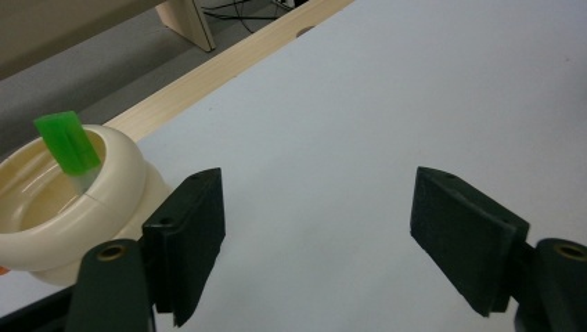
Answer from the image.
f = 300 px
how far away is the spot at column 82, row 67 from the camera in this shot
Answer: Roughly 181.1cm.
Say how far the spot at column 312, row 67 is from the spot at column 98, row 192.
Answer: It's about 28.2cm.
Checking: how far is the spot at column 190, row 94 from my camera right now?
Answer: 41.2cm from the camera.
